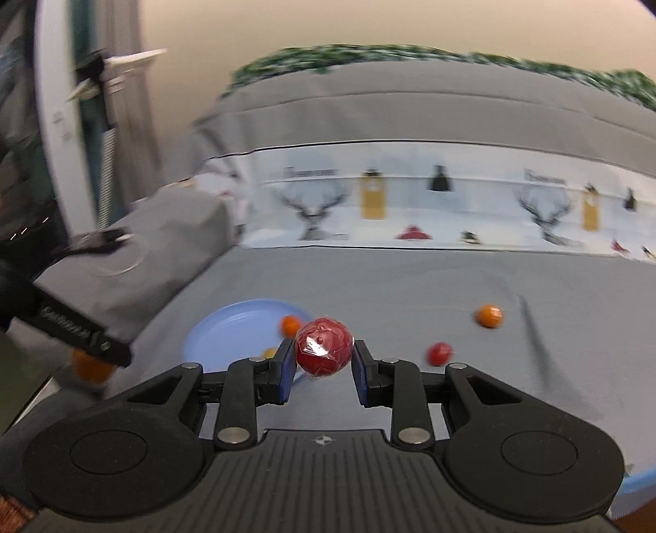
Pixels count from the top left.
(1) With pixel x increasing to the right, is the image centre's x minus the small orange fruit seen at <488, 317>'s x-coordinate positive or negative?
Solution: negative
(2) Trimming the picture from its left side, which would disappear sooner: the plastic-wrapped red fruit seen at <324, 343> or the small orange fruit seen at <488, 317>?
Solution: the plastic-wrapped red fruit
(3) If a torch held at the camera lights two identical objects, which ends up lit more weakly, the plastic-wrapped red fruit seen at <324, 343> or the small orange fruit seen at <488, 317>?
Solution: the small orange fruit
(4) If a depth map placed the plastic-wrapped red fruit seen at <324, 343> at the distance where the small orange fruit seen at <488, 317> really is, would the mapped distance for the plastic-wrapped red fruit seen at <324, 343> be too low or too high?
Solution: too high
